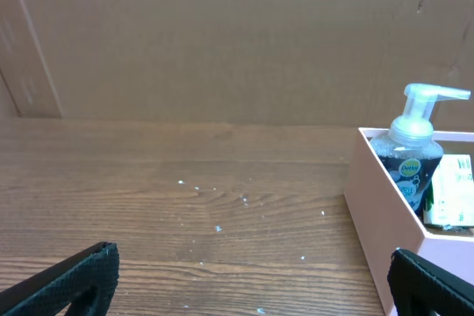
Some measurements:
Prompt: Which way is the green-and-white Dettol soap packet located at x=450, y=205 from the fingertips, left or right, and how far? (in centimeters) Roughly is fine.
Response: 23 cm right, more or less.

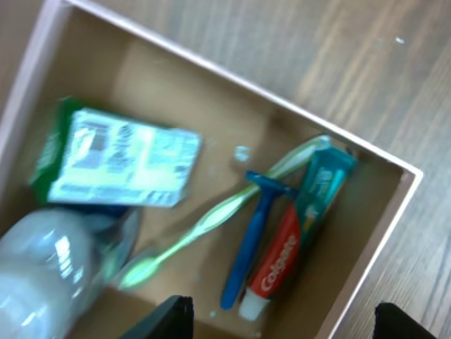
Prompt: Which way is the toothpaste tube located at x=332, y=163 from the fingertips, left or right, and how far? (in centimeters) Roughly is fine.
Response: 4 cm right, more or less.

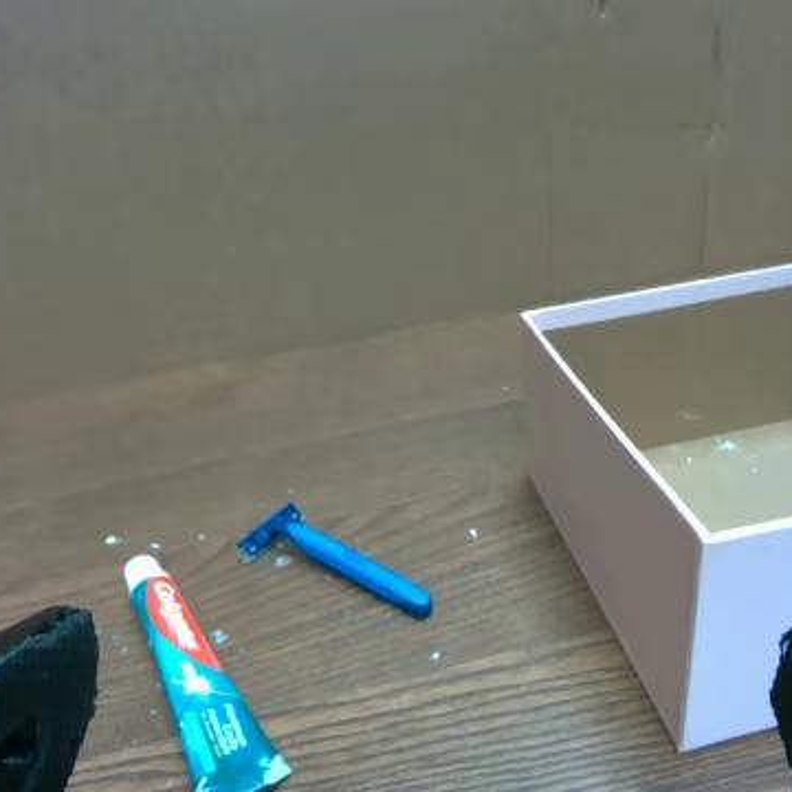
Prompt: Which way is the toothpaste tube located at x=236, y=760 from the fingertips, left or right, and how far? (in centimeters) Roughly is fine.
Response: 7 cm left, more or less.

